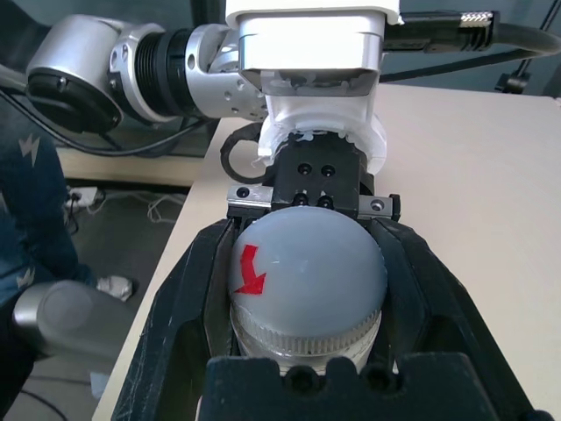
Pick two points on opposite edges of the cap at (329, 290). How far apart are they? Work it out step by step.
Real span ≈ 4.6 cm
Opposite edges: (229, 290), (386, 290)
Span in pixels = 386 - 229 = 157 px
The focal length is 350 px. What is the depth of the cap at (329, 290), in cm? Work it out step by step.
Depth = focal length · real span / span in pixels = 350 · 4.6 / 157 = 10.3 cm
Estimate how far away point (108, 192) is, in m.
1.515
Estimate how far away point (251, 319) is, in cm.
9.7
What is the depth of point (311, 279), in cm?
9.9
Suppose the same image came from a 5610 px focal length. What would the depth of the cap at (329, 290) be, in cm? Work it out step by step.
Depth = focal length · real span / span in pixels = 5610 · 4.6 / 157 = 164.4 cm
